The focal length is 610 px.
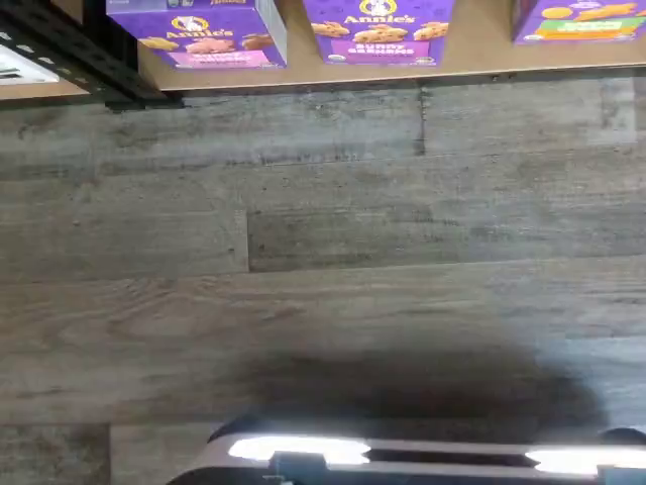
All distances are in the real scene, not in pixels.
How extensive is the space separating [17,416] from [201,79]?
1.717 ft

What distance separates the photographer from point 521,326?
77.5 centimetres

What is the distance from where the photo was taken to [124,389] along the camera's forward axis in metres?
0.828

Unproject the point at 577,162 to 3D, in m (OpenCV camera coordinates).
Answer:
(0.311, -0.115, 0.774)

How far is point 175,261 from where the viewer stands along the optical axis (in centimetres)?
82.5

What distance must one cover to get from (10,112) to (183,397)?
463 mm

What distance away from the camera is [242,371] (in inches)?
31.95

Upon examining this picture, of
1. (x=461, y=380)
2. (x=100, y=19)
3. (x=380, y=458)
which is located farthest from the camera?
(x=461, y=380)

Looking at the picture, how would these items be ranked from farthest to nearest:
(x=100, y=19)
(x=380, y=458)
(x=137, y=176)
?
1. (x=137, y=176)
2. (x=100, y=19)
3. (x=380, y=458)

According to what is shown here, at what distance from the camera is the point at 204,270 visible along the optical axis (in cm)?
82.0

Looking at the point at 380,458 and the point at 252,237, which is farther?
the point at 252,237

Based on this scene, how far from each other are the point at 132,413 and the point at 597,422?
602 millimetres

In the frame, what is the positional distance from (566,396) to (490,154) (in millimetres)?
320

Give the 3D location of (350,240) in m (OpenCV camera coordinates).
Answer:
(0.025, -0.016, 0.800)

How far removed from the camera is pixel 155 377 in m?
0.824

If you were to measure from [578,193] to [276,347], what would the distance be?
43.6cm

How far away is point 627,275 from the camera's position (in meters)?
0.764

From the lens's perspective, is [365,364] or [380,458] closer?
[380,458]

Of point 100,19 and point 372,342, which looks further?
point 372,342

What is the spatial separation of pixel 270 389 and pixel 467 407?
10.14 inches

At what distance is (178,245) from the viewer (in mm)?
825

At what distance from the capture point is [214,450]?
1.731 ft

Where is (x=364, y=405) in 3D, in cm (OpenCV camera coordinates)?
(4.3, 19.8, 79.2)
